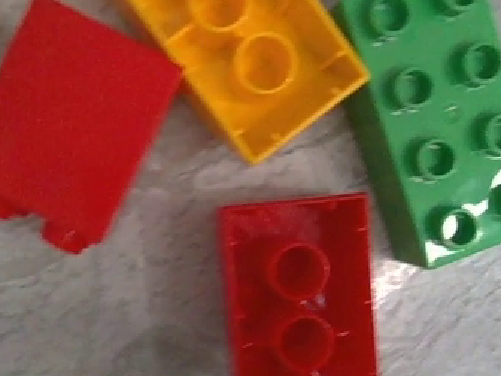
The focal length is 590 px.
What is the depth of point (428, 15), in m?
0.13
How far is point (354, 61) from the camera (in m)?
0.12
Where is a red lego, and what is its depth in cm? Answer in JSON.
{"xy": [300, 337], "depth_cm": 13.2}
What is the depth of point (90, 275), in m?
0.15
